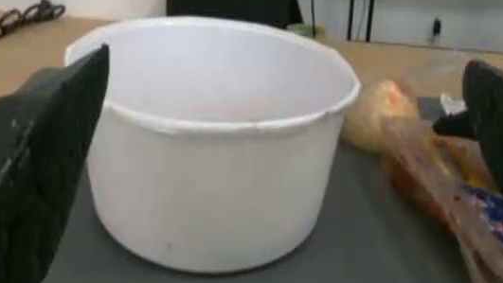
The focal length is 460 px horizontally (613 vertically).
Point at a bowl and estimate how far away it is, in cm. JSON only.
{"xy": [210, 150], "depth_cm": 25.6}
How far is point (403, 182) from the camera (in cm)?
39.5
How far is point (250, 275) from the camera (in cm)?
29.9
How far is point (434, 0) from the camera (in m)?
2.95
